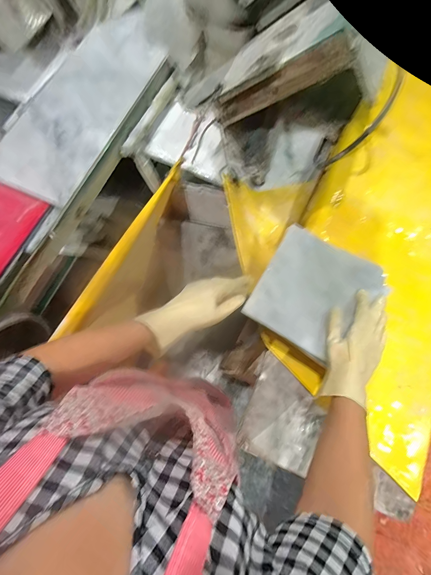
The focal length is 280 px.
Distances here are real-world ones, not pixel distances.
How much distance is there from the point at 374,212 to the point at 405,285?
0.172 metres

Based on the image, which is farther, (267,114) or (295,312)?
(267,114)

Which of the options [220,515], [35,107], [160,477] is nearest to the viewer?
[220,515]

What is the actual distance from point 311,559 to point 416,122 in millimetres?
836

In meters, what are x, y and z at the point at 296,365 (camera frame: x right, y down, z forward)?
(0.146, 0.142, 0.504)

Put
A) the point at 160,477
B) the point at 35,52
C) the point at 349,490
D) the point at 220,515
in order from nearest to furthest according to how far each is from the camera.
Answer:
1. the point at 220,515
2. the point at 160,477
3. the point at 349,490
4. the point at 35,52

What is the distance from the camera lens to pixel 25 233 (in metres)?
0.558

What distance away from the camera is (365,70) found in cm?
42.5

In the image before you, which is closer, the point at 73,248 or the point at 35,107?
the point at 35,107

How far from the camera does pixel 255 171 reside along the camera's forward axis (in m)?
0.680

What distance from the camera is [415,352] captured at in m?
0.513

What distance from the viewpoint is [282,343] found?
516mm

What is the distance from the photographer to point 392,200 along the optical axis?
0.614 metres

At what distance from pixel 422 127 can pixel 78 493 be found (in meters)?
0.897

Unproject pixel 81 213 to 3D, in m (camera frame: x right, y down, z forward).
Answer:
(-0.294, -0.162, 0.610)

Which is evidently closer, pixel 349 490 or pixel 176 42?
pixel 349 490

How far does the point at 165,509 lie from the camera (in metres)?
0.204

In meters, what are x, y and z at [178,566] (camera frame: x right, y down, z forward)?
(-0.022, 0.165, 0.164)

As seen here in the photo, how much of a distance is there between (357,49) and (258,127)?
0.279 meters

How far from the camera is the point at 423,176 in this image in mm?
634

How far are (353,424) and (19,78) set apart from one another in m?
1.140

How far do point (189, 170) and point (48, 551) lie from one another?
693 millimetres

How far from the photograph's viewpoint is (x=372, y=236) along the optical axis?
1.935 feet
